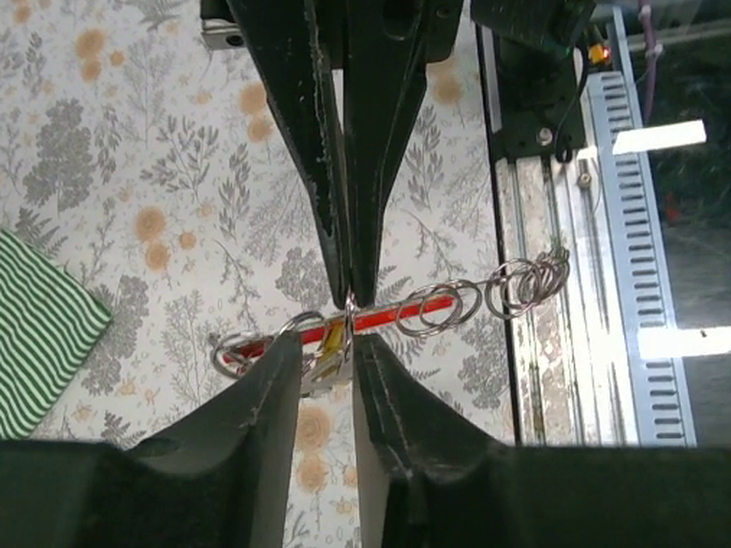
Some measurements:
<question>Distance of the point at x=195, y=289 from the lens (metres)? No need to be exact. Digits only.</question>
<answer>0.58</answer>
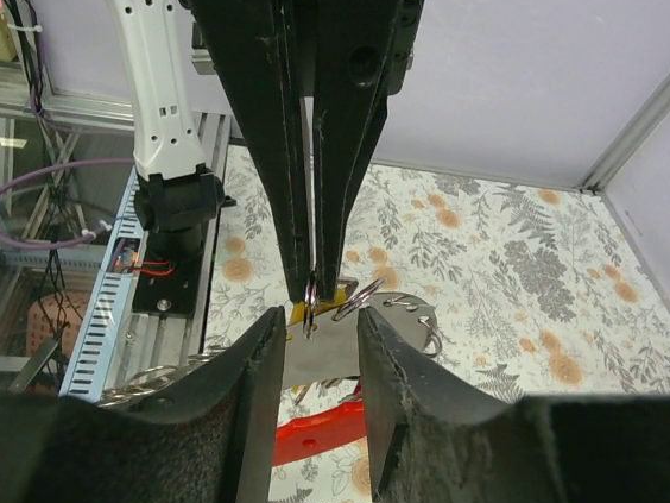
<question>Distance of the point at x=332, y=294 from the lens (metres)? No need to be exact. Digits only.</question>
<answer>0.16</answer>
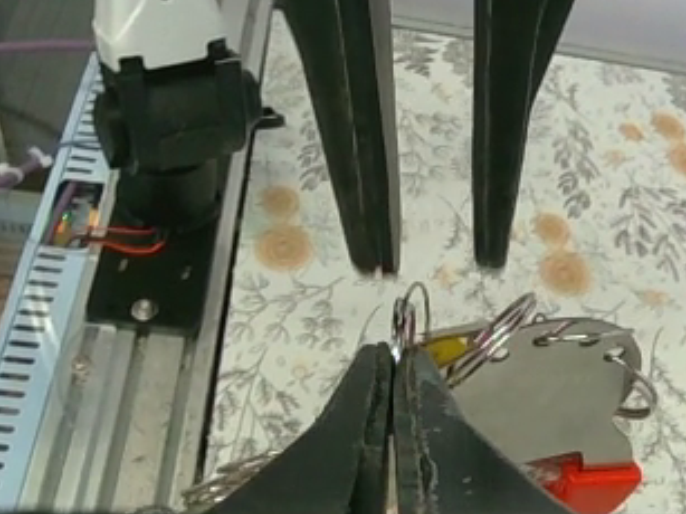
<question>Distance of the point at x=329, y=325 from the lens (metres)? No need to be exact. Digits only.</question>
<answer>0.57</answer>
